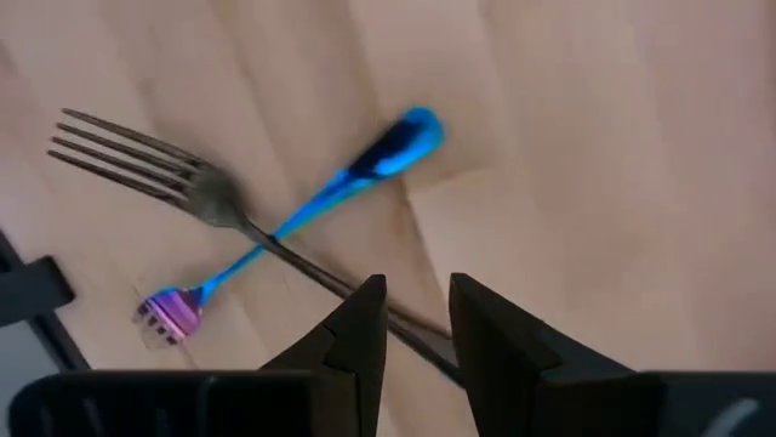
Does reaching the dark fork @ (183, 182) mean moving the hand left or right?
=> left
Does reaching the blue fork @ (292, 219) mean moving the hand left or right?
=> left
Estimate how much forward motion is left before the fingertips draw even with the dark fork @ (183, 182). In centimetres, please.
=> 6.5
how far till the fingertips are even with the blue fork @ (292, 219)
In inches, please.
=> 2.3
